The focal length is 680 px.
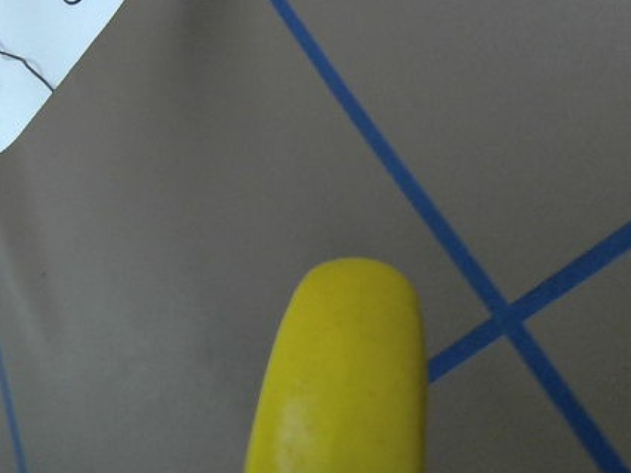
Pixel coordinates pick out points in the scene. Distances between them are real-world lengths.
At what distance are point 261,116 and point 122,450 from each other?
0.912 ft

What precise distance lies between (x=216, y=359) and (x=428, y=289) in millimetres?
170

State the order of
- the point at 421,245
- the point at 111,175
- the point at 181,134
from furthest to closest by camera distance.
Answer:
the point at 111,175 > the point at 181,134 > the point at 421,245

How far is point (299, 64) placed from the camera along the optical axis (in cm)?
45.8

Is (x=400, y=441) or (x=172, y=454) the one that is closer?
(x=400, y=441)

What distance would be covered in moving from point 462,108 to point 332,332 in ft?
0.828

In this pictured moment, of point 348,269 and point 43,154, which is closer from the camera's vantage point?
point 348,269

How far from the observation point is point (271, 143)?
466mm

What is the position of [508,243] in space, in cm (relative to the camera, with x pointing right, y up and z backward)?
(9.7, -0.3, -35.5)

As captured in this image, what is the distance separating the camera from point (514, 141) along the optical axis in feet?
1.175

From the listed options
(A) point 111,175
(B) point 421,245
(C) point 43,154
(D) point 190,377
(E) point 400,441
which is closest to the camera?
(E) point 400,441

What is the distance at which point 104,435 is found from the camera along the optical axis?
1.792ft

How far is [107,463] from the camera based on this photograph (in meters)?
0.539

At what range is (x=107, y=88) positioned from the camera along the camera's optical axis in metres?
0.602

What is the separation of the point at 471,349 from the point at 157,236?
0.272m

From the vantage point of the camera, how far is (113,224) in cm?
57.1

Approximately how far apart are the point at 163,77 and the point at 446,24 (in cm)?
25.7

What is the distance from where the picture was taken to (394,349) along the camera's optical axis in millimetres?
155

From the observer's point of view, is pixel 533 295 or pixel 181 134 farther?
pixel 181 134

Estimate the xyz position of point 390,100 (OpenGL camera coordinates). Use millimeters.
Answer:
(45, 82, -409)

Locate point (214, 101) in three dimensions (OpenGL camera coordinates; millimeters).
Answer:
(-77, 102, -508)

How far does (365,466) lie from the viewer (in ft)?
0.439

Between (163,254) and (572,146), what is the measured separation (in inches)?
12.23
